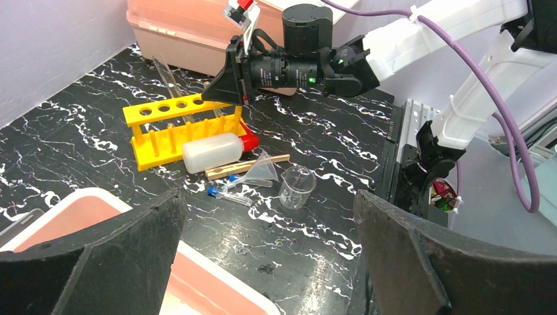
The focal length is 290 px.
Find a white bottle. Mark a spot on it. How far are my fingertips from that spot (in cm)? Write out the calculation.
Where the fingertips would meet: pixel (268, 194), depth ≈ 14.9 cm
White bottle: pixel (215, 151), depth ≈ 52.4 cm
Forward = object depth - fingertip depth = 52.4 - 14.9 = 37.5 cm
Right of the fingertips ≈ -10.4 cm
Down from the fingertips ≈ -3.4 cm
Total distance = √(forward² + right² + down²) = √(37.5² + (-10.4)² + (-3.4)²) = 39.1 cm
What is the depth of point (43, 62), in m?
0.553
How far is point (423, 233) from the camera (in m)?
0.085
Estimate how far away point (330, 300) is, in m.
0.452
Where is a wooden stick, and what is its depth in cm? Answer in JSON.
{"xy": [225, 170], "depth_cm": 54.4}
